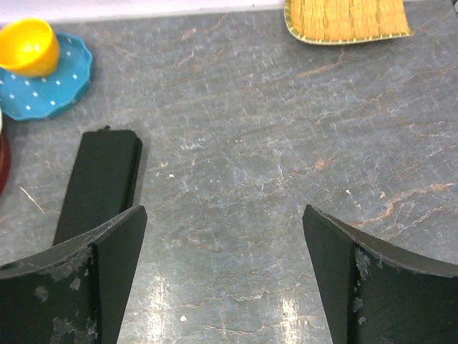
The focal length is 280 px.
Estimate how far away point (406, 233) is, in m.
0.38
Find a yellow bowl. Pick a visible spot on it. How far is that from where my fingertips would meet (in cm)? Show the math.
Where the fingertips would meet: pixel (224, 211), depth ≈ 14.9 cm
Yellow bowl: pixel (29, 44), depth ≈ 51.6 cm
Ahead = object depth - fingertip depth = 51.6 - 14.9 = 36.7 cm
Right of the fingertips ≈ -36.7 cm
Down from the fingertips ≈ -25.9 cm
Distance = √(ahead² + right² + down²) = √(36.7² + (-36.7)² + (-25.9)²) = 58.0 cm
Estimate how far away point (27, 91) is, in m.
0.52
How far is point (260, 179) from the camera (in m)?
0.42
